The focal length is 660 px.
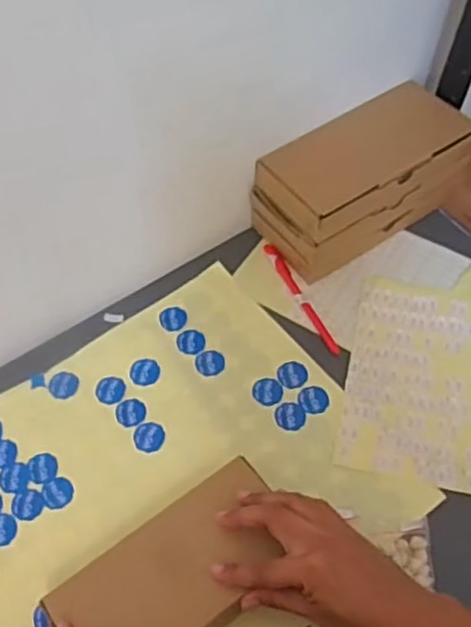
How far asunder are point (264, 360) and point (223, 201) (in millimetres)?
174

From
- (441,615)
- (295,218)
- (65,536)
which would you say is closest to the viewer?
(441,615)

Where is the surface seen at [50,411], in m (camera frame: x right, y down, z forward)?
(-0.170, 0.091, 0.598)

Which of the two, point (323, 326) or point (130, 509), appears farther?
point (323, 326)

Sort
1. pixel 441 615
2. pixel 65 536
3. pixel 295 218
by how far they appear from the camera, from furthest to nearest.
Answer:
pixel 295 218 → pixel 65 536 → pixel 441 615

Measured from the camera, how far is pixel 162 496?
0.551 metres

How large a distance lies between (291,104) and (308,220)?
0.134 m

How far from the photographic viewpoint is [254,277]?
2.230 feet

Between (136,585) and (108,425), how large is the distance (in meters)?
0.152

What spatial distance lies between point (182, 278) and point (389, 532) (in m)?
0.314

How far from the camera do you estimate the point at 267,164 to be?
2.092ft

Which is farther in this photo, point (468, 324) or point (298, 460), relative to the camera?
point (468, 324)

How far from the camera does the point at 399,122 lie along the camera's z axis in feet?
1.970

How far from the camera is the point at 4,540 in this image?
53.2cm

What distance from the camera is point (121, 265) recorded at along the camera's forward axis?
663mm

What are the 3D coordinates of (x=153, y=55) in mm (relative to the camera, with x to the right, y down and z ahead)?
(-76, -234, 624)

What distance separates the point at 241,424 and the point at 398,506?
151 millimetres

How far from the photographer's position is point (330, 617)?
430 millimetres

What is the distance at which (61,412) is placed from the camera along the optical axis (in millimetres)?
597

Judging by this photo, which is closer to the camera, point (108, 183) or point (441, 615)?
point (441, 615)

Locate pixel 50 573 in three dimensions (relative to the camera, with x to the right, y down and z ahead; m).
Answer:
(-0.150, 0.212, 0.518)

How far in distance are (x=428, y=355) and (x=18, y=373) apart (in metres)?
0.389

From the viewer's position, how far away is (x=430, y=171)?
654 mm
